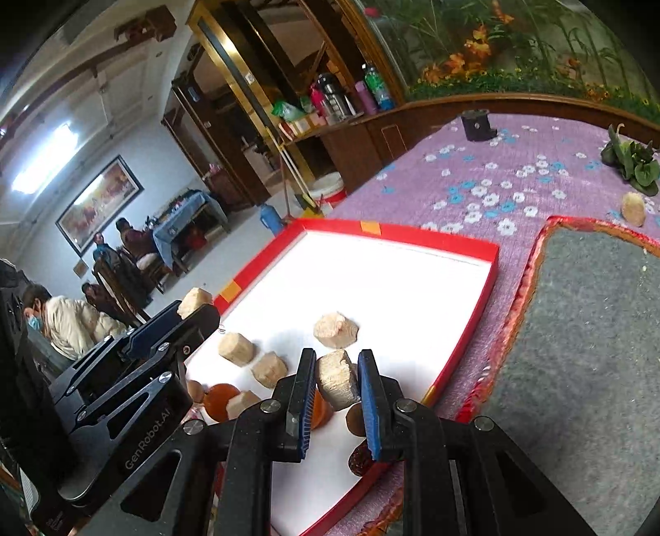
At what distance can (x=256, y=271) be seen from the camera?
1.021 ft

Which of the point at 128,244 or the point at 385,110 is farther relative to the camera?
the point at 128,244

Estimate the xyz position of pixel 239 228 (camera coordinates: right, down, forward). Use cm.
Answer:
(-124.1, -86.9, 318.9)

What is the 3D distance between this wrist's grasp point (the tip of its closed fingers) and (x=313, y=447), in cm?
6.8

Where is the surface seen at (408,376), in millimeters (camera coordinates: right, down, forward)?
(50, 54, 154)

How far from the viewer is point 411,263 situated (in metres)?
0.224

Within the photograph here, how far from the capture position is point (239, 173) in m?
3.247

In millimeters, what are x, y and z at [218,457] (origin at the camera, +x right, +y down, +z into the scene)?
(-35, 51, 60)

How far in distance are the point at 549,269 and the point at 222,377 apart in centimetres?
31.3

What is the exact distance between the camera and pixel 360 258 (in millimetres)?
260

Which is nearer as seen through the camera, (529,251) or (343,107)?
(529,251)

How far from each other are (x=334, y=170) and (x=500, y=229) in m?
2.124

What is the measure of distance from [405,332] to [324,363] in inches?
3.50

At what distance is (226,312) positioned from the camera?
0.293m

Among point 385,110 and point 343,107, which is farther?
point 343,107

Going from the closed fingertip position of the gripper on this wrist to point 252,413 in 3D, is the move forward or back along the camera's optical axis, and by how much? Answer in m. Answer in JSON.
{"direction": "back", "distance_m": 0.057}

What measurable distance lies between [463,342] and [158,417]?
0.160 m

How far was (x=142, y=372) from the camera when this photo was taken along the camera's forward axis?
90 millimetres

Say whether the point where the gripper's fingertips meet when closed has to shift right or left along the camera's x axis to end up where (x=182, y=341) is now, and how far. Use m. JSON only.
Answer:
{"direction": "left", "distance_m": 0.082}

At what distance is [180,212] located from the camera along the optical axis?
9.497 ft

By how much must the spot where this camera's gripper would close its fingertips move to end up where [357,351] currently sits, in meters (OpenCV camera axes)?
(0.018, 0.007, 0.055)

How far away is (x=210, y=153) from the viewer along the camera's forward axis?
3490 millimetres

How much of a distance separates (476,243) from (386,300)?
0.089 m

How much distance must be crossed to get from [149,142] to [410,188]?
5287mm

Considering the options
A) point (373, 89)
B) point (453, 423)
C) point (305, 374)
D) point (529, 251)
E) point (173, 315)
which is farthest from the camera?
point (373, 89)

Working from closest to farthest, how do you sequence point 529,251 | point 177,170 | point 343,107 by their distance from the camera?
point 529,251
point 343,107
point 177,170

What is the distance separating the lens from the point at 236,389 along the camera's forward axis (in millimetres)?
182
